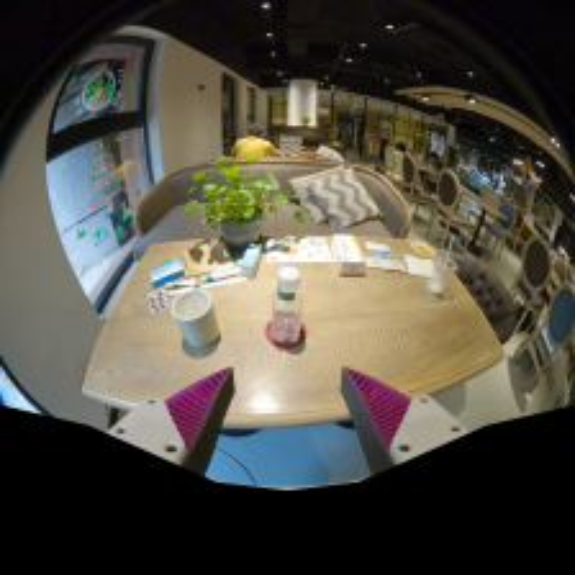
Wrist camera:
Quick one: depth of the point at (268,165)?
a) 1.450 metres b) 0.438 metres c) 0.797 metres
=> a
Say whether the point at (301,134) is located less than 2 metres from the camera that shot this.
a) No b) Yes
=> a
